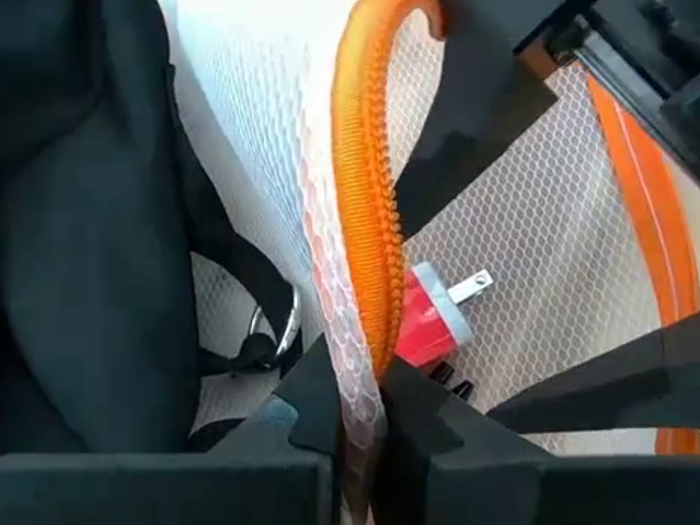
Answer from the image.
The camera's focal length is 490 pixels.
In this image, which is closer: the spot at pixel (x=240, y=483) or the spot at pixel (x=555, y=335)?
Answer: the spot at pixel (x=240, y=483)
Is the spot at pixel (x=20, y=362) less than 10 centimeters from the camera?
Answer: no
what is distance between the spot at pixel (x=242, y=414) and the spot at pixel (x=664, y=252)
Use centimetres. Round it.
Answer: 17 centimeters
The spot at pixel (x=664, y=252) closer than 30 centimeters to the lens?
Answer: yes
distance from camera to the spot at pixel (x=445, y=228), in centimetres? Round it.
Answer: 21 centimeters
Between the spot at pixel (x=20, y=362) and the spot at pixel (x=555, y=335), what's the distance, in centimetres? Round it.
Answer: 21 centimeters
